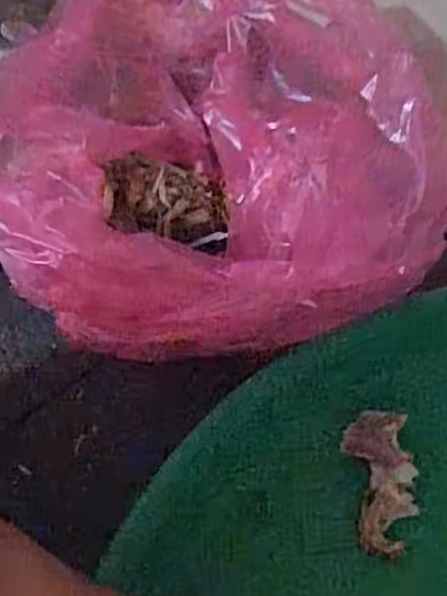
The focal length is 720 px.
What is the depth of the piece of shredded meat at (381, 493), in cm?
39.9
